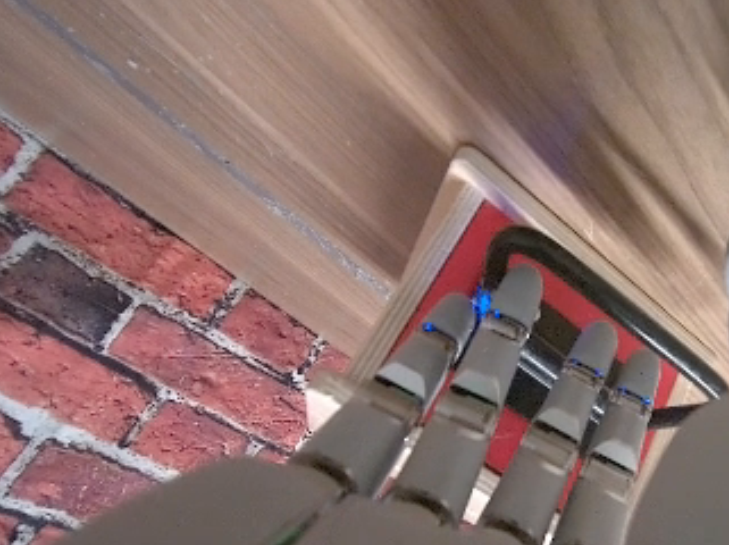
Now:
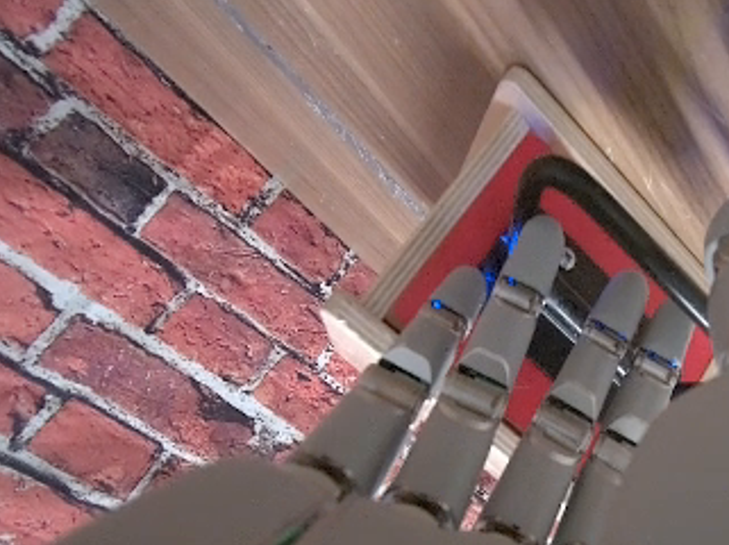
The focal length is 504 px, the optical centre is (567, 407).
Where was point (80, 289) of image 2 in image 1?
[50, 413]
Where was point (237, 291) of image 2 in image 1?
[209, 392]
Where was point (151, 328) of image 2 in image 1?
[124, 441]
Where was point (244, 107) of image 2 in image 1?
[205, 218]
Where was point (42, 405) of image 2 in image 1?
[14, 537]
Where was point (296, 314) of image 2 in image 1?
[270, 406]
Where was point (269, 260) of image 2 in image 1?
[239, 357]
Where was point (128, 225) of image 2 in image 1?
[95, 344]
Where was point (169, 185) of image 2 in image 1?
[134, 300]
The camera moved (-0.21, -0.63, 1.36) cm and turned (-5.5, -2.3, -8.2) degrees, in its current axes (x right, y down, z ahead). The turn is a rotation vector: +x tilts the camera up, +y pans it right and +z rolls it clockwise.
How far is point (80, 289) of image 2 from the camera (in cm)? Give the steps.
Same point in image 1: (50, 413)
Lens distortion: small, but non-square pixels can throw off triangulation
Depth by eye ~ 46.3 cm
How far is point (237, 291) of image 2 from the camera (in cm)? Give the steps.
Same point in image 1: (209, 392)
Lens distortion: small, but non-square pixels can throw off triangulation
Depth by eye ~ 52.5 cm
